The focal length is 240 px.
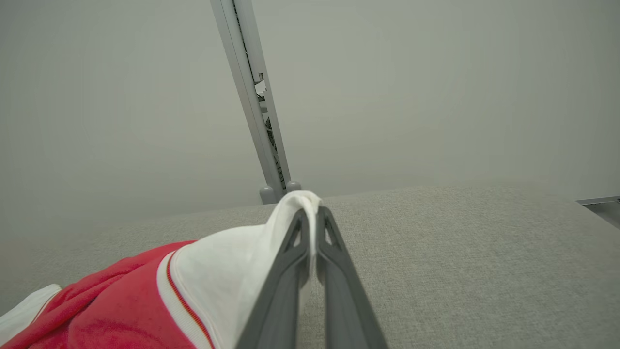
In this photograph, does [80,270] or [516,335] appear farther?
[80,270]

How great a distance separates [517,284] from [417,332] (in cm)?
9.4

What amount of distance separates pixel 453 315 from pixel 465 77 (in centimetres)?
45.0

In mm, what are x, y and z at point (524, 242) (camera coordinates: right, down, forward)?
(201, 46, 216)

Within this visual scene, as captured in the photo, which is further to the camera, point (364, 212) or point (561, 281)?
point (364, 212)

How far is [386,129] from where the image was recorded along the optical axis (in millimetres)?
483

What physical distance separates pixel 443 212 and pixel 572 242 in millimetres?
112

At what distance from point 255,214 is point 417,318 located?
23.5cm

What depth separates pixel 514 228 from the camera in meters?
0.234

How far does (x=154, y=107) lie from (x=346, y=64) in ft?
1.227

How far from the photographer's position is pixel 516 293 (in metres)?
0.175

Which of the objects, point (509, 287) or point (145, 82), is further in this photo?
point (145, 82)

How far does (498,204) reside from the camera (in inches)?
10.54

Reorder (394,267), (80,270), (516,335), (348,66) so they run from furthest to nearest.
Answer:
(348,66) > (80,270) > (394,267) > (516,335)

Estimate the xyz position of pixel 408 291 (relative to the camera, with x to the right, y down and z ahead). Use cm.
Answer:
(7.9, 7.9, 19.0)

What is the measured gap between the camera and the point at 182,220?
35.4 centimetres

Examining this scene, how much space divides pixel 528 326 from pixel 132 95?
2.070 feet

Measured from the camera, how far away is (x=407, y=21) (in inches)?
15.45

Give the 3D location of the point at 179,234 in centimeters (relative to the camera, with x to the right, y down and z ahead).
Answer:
(-17.6, 5.6, 31.7)

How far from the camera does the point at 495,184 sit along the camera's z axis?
1.011 feet

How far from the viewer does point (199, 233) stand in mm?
311

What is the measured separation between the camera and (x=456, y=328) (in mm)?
161

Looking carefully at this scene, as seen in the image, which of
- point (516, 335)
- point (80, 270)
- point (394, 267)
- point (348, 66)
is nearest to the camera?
point (516, 335)
